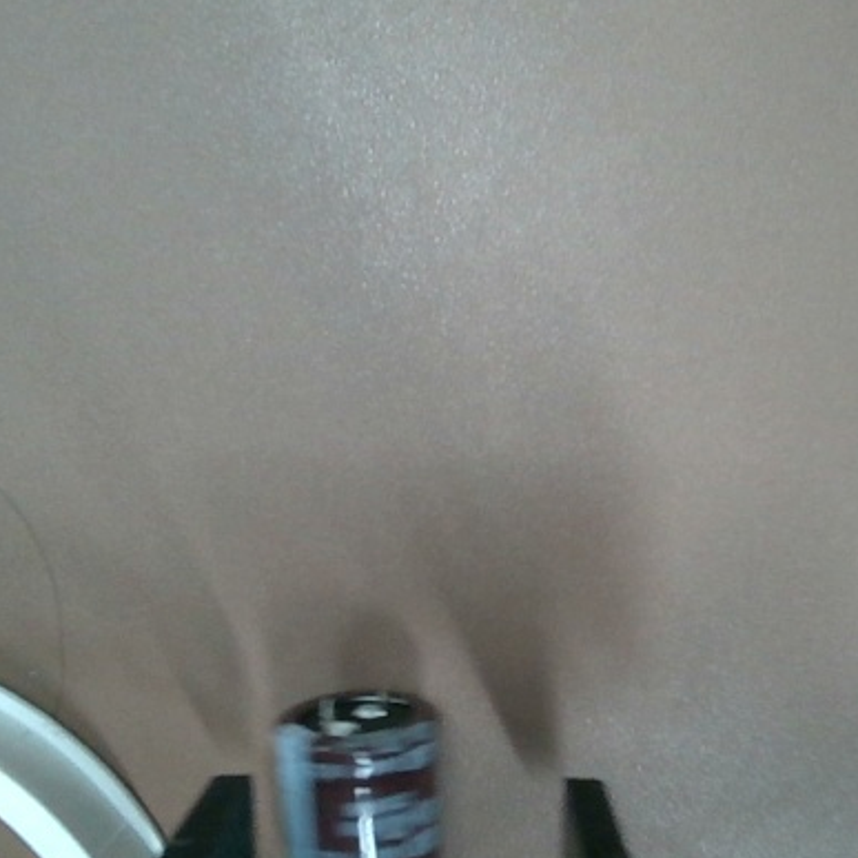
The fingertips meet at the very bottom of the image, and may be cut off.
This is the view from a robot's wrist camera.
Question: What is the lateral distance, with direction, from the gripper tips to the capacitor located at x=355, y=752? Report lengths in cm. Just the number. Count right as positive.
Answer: -0.8

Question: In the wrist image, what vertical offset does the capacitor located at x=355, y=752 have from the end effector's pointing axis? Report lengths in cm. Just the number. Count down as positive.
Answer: -2.3

